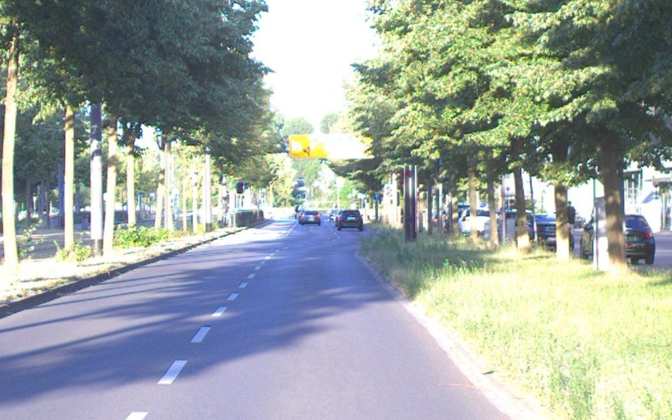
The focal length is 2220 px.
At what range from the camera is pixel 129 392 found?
18.9 metres

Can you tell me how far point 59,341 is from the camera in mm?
25614

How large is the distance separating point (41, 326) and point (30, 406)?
35.2 feet

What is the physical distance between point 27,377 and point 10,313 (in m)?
10.1

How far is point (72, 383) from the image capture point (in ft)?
64.5

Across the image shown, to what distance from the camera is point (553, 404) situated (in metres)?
17.9

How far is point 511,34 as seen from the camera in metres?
43.4

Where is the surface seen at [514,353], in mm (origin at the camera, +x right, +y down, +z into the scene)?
(1769, 1415, 22080)

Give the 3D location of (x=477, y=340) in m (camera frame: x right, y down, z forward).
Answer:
(1.68, 1.53, 26.27)

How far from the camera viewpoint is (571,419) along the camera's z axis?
16375mm

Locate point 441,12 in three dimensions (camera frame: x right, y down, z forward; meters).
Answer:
(2.08, -3.84, 43.65)

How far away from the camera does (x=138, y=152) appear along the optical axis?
209 feet

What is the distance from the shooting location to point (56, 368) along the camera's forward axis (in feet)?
70.1

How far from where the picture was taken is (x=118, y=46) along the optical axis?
45869 millimetres

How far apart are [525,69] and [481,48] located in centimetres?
95

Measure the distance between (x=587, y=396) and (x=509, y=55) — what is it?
976 inches
